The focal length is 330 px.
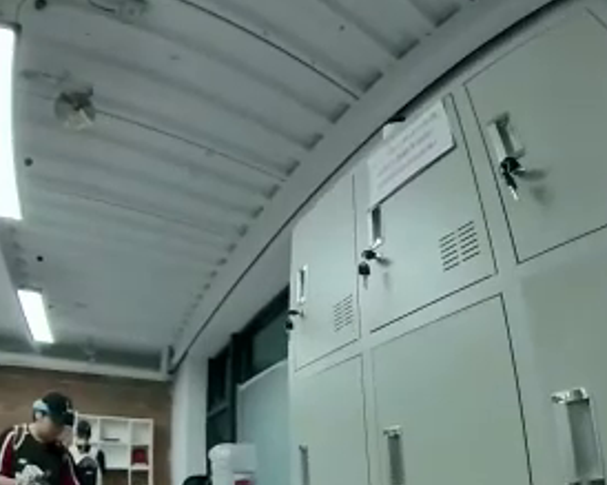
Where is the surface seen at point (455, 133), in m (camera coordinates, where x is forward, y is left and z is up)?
(0.591, -0.254, 0.209)

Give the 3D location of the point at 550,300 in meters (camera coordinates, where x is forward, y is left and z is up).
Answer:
(0.317, -0.277, -0.047)

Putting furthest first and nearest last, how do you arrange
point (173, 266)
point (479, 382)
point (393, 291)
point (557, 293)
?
point (173, 266)
point (393, 291)
point (479, 382)
point (557, 293)

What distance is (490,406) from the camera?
0.324m

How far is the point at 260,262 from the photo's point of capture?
265.0 cm

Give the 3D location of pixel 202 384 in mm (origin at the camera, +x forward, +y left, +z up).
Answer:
(4046, 1325, -1642)

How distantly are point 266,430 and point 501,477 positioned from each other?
2657 mm

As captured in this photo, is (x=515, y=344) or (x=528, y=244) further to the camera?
(x=528, y=244)

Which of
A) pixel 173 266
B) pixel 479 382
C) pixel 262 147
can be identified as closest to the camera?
pixel 479 382

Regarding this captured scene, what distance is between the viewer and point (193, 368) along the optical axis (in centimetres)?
412.9

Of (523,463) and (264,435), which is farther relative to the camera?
(264,435)

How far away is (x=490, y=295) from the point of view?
0.394 meters

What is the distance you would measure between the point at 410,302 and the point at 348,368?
0.613 ft

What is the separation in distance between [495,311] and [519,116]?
0.321 meters

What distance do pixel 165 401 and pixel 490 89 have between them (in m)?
5.048

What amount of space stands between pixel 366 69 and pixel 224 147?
2.982 feet

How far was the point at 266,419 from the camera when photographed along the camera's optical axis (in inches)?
102.37

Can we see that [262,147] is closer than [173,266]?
Yes

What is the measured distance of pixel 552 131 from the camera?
1.354ft

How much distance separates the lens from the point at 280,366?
265.9 cm

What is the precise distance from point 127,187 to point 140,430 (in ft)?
10.919

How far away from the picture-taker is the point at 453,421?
362 millimetres

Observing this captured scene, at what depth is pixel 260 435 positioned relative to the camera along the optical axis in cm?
262.0
